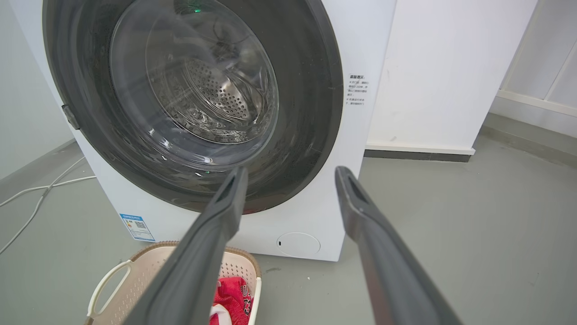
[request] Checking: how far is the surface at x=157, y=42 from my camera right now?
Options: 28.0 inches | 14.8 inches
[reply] 14.8 inches
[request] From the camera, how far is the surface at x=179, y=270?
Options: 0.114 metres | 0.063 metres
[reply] 0.063 metres
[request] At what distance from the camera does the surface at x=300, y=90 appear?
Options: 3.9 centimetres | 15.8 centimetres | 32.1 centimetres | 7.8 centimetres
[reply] 32.1 centimetres
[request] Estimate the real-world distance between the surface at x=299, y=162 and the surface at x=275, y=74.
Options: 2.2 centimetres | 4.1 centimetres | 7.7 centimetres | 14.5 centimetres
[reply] 14.5 centimetres
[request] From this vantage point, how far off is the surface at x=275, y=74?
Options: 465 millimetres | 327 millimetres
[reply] 327 millimetres
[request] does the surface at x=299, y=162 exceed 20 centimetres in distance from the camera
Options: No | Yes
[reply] Yes
